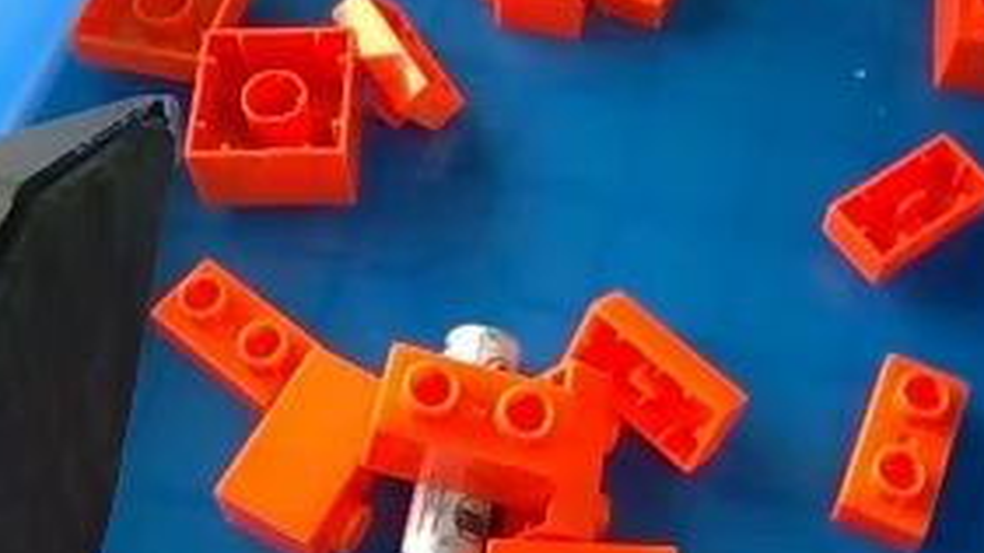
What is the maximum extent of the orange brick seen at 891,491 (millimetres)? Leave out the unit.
29
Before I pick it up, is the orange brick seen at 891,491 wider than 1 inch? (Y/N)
N
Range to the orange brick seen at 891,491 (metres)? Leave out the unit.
0.218
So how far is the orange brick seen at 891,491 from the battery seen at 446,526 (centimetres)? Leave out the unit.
7.0
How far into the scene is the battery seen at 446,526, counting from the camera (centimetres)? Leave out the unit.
21.6
